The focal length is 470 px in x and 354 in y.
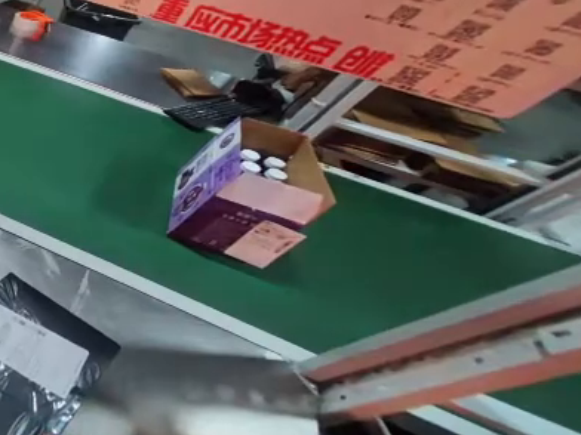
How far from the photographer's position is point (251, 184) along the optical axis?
1.070 m

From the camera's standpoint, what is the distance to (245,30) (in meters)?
0.524

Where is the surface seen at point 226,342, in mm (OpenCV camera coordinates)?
(-98, 298, 1018)

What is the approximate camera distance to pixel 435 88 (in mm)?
597

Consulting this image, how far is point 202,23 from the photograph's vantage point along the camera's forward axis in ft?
1.679

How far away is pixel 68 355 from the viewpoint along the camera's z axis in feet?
1.958

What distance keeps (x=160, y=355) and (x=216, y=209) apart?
0.395 m

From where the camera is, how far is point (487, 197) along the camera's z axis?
89.89 inches

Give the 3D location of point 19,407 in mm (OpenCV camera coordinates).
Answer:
(-256, 293, 525)

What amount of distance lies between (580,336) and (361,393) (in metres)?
0.327

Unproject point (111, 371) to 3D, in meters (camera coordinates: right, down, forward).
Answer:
(-0.244, 0.342, 0.829)

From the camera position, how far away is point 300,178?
121.0 cm

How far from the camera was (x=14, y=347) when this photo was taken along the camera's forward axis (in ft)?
1.833

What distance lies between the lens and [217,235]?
117.6cm
